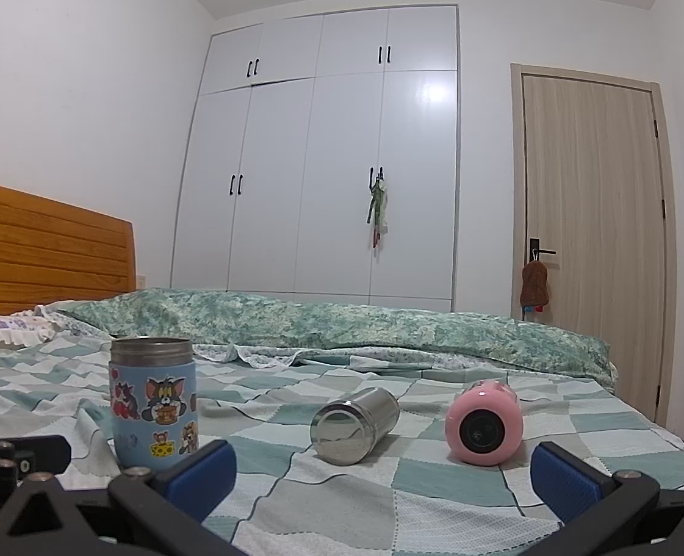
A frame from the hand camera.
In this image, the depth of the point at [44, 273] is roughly 1678 millimeters.
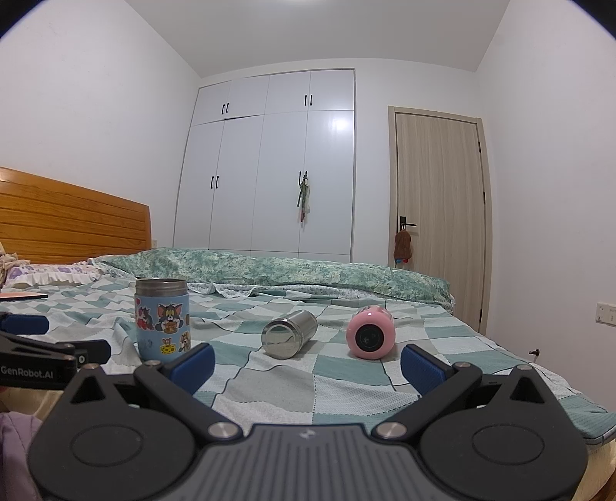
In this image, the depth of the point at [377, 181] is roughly 2274 millimeters.
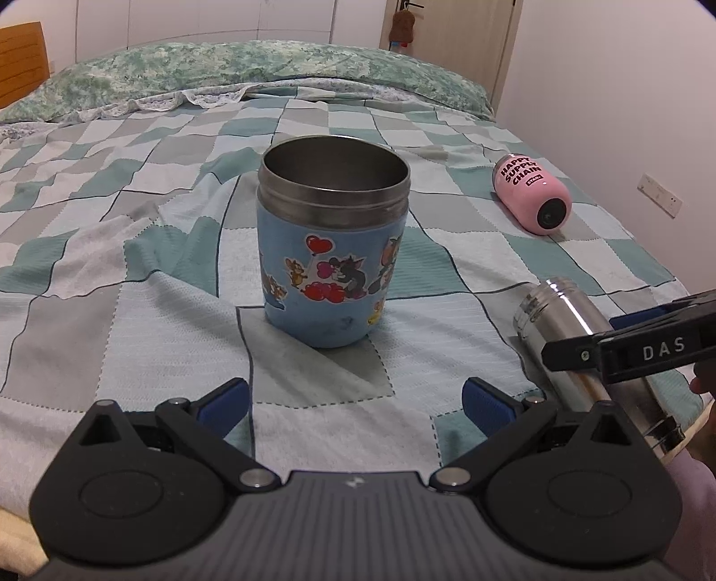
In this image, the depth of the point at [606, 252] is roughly 372 millimeters.
